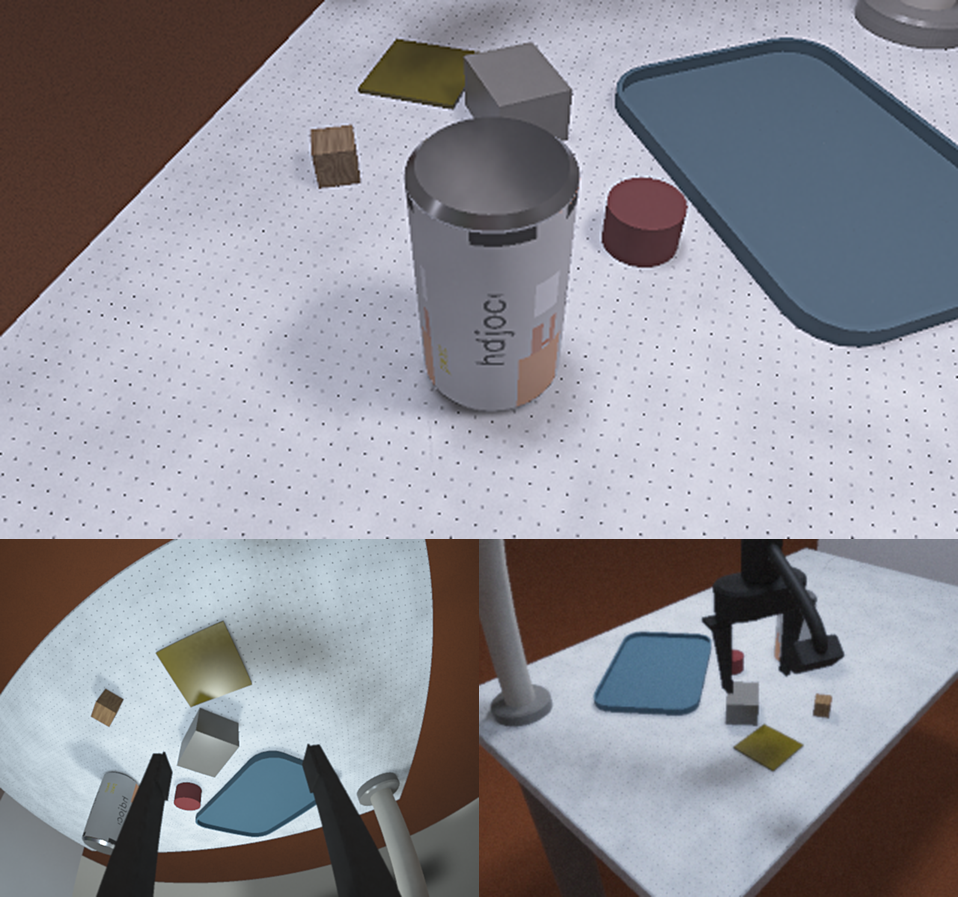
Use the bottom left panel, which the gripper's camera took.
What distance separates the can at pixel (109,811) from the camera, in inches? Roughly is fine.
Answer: About 11 inches
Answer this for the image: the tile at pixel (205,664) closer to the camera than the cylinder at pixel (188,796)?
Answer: Yes
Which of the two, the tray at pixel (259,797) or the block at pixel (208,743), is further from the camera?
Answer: The tray
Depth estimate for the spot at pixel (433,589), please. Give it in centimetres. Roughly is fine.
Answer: About 68 centimetres
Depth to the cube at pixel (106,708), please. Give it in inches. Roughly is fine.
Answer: About 8 inches
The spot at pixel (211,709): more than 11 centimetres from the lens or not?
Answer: Yes
